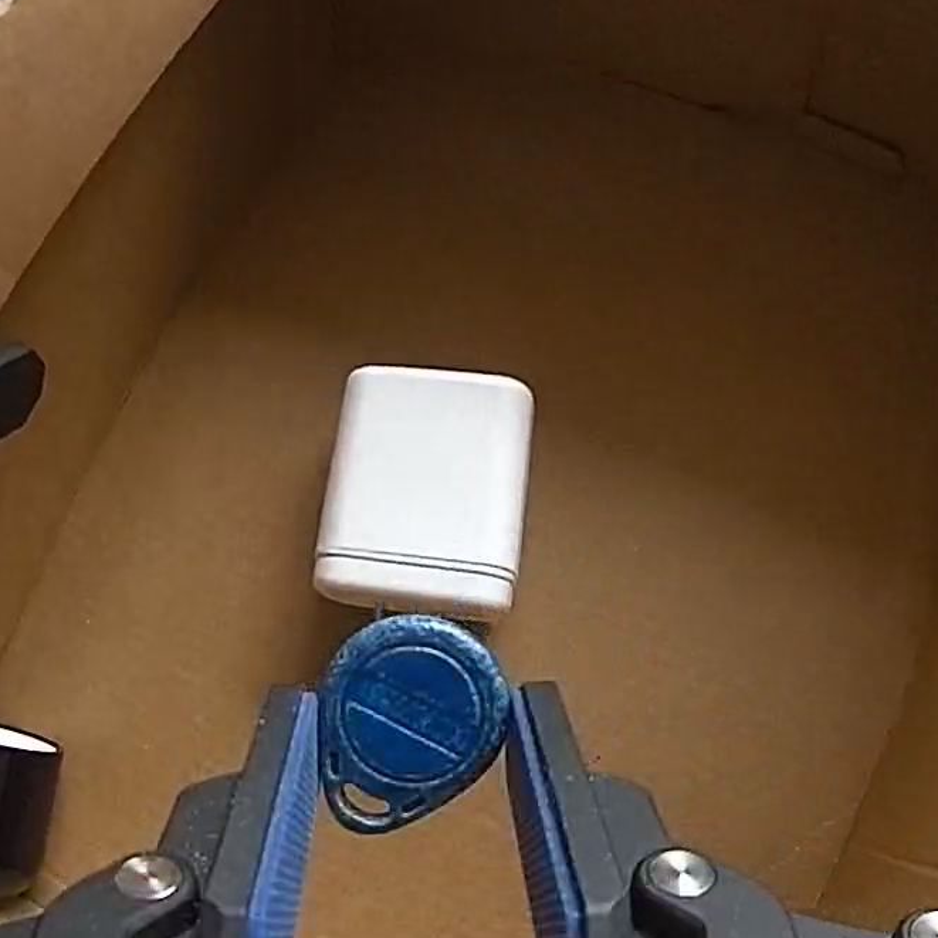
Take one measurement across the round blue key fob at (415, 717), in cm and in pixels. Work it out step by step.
Real size ≈ 2.9 cm
Endpoints: (411, 614), (419, 819)
Size in pixels = √((419 − 411)² + (819 − 614)²) = 205 px
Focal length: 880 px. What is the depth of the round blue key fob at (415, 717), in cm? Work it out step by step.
Distance = focal length × real size / size in pixels = 880 × 2.9 / 205 = 12.4 cm
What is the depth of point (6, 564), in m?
0.20
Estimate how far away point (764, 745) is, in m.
0.18
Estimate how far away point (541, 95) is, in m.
0.23
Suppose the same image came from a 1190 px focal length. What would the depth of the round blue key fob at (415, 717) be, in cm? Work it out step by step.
Distance = focal length × real size / size in pixels = 1190 × 2.9 / 205 = 16.8 cm
